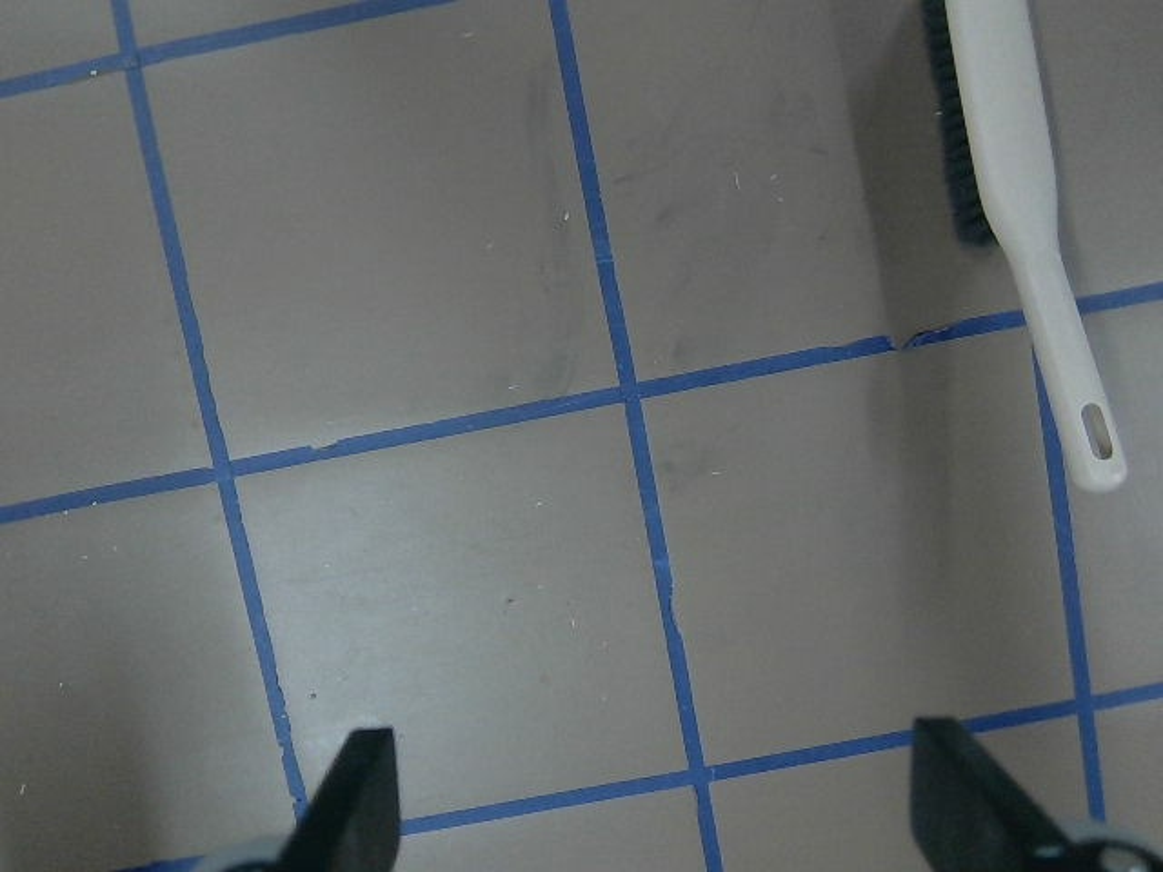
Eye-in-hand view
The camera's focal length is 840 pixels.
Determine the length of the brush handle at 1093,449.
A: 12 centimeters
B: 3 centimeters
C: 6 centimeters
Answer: A
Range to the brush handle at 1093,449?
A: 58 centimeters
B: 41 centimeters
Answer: B
